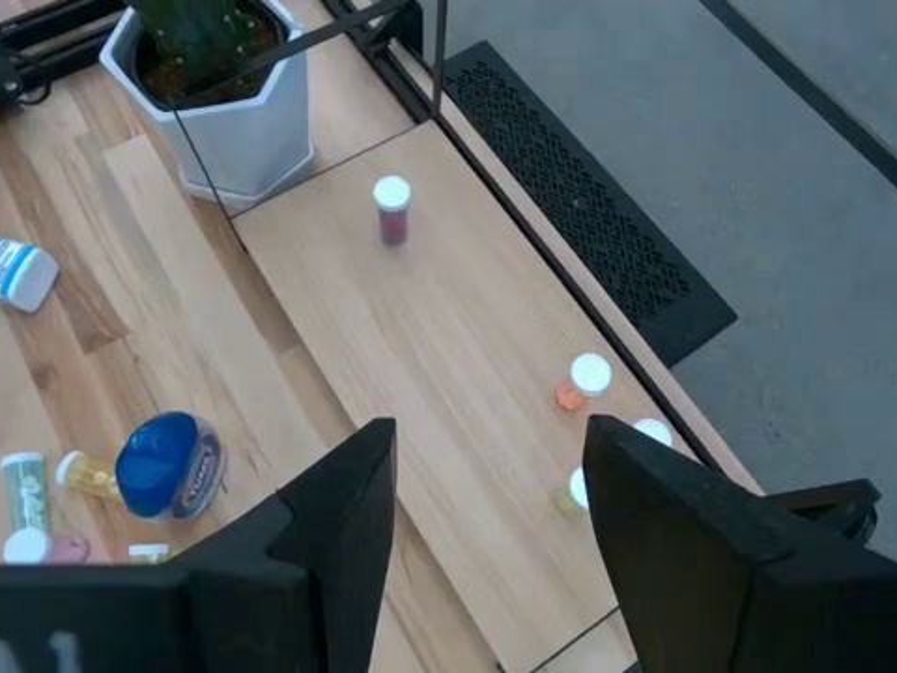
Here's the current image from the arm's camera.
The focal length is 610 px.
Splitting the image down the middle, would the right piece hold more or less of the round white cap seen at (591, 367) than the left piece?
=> More
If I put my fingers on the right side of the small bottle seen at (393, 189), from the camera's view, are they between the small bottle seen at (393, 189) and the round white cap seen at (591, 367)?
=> Yes
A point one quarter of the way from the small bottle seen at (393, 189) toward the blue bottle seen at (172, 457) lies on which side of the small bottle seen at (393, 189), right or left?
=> Left
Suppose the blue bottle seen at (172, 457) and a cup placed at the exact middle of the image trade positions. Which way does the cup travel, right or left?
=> Left
